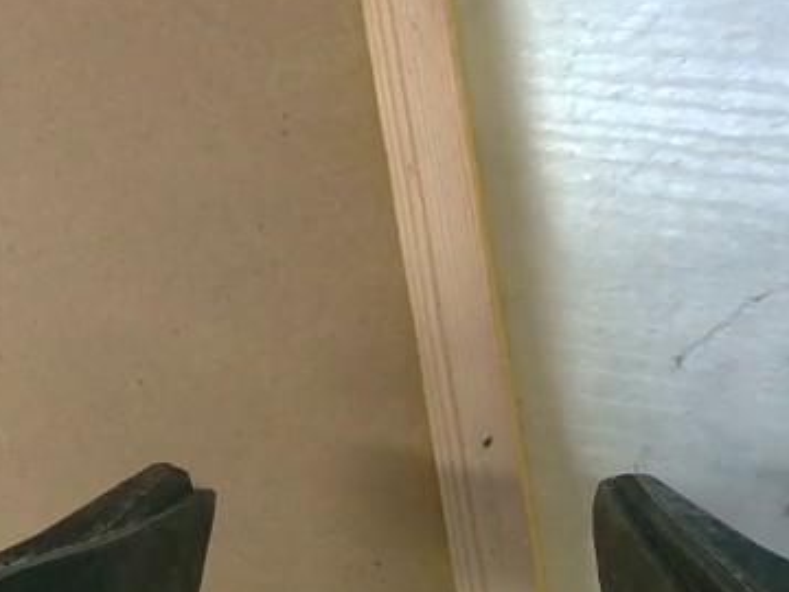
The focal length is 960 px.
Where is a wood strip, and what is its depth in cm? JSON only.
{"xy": [393, 31], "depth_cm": 18.3}
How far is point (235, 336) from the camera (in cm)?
20.6
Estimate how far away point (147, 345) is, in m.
0.212
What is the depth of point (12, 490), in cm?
22.2
